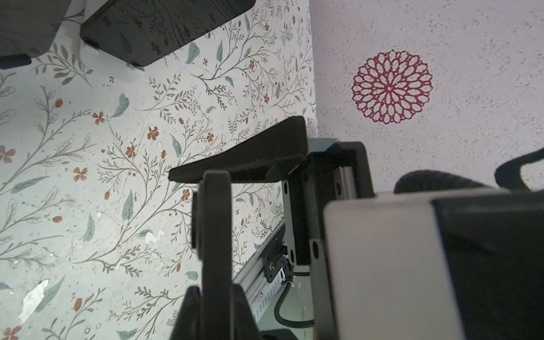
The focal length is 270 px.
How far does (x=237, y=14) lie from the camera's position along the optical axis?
0.20 meters

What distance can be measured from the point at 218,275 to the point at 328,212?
0.03 meters

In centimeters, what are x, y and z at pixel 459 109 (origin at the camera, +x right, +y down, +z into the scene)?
(41.3, -13.3, 70.6)

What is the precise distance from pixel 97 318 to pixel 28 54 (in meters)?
0.25

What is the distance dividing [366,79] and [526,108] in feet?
0.98

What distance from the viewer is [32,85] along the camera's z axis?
0.614 ft

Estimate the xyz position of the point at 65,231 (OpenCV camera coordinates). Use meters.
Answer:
(-0.192, 0.054, 0.225)

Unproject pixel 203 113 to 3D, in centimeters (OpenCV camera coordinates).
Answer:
(-10.0, -7.6, 37.4)

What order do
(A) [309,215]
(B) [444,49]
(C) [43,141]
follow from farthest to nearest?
(B) [444,49] > (C) [43,141] > (A) [309,215]

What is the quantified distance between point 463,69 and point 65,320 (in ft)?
2.69

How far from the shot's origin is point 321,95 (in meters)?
0.81

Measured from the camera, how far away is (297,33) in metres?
0.62

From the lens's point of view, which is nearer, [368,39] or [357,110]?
[368,39]

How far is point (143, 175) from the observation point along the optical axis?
295 mm

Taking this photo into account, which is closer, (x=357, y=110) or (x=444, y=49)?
(x=444, y=49)

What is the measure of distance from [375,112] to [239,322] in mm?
774

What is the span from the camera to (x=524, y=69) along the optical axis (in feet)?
2.09

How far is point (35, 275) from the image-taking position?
207 millimetres

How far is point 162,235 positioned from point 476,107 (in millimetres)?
715

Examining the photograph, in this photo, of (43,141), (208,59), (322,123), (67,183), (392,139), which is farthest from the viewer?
(322,123)

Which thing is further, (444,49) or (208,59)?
(444,49)

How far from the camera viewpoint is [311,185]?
16.3cm

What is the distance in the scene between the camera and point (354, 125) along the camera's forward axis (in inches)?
31.89
